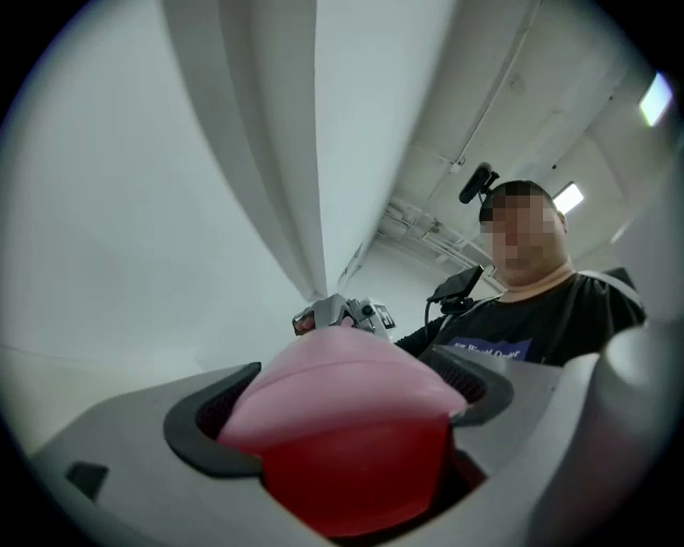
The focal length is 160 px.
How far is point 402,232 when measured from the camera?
94.33 inches

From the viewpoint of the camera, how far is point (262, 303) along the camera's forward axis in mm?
774

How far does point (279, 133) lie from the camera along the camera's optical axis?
0.941ft

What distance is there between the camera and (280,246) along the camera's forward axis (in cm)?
66.8

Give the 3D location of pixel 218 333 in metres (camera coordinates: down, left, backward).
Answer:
(0.253, 0.511, -0.534)

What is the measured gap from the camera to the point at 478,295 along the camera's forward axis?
2205mm

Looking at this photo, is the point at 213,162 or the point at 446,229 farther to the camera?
the point at 446,229

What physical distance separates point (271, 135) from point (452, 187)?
1.938 m

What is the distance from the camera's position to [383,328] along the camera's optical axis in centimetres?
26.1

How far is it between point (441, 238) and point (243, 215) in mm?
2482

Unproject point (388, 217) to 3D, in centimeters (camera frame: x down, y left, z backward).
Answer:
(-81.3, -65.7, -228.9)

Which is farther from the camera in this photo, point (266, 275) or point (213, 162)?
point (266, 275)

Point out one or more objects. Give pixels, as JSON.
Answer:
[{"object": "spray bottle", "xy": [342, 370]}]

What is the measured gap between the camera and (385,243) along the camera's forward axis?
2.723 metres

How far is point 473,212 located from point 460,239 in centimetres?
51.0

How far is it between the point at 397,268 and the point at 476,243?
1244mm

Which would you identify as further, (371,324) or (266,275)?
(266,275)

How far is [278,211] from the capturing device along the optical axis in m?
0.531
